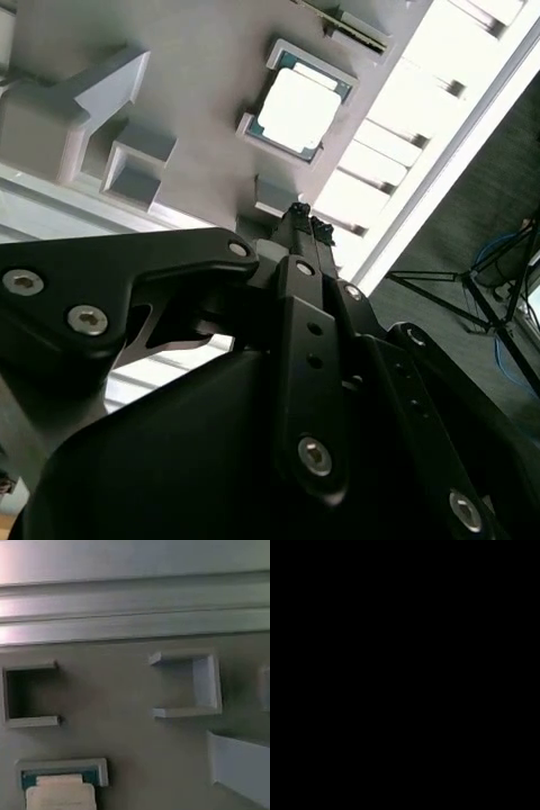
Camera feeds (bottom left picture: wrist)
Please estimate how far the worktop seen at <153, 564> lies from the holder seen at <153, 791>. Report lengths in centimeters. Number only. 14.8
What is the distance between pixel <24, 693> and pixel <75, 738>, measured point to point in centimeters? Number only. 4.4
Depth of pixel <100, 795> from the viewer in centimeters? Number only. 32.4
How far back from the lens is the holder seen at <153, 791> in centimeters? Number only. 32.9
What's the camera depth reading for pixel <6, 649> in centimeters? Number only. 32.8
